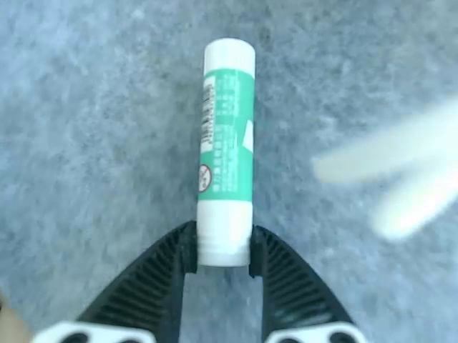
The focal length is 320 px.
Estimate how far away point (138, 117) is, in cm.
14.3
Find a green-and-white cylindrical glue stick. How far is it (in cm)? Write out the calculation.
Location: (227, 143)
Endpoints: (224, 266), (227, 38)
Apparent size = √((227 − 224)² + (266 − 38)²) = 228 px
Physical size ≈ 8.1 cm
Depth = focal length × physical size ÷ apparent size = 320 × 8.1 ÷ 228 = 11.4 cm
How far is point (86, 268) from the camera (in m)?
0.14
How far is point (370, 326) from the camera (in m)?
0.12
